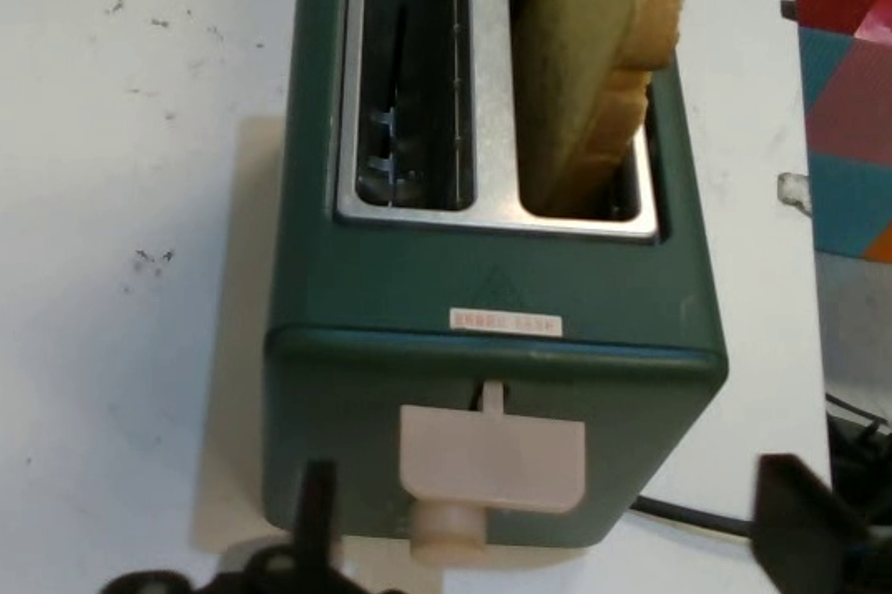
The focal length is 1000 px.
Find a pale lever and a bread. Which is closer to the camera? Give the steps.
Pale lever: pixel (494, 455), depth ~ 26.9 cm
Bread: pixel (597, 52), depth ~ 29.9 cm
Comparison: 26.9 < 29.9
Answer: pale lever
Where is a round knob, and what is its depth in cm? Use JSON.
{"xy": [447, 533], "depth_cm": 31.3}
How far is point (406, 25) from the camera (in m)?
0.40
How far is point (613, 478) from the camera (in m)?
0.33
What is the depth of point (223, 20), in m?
0.54
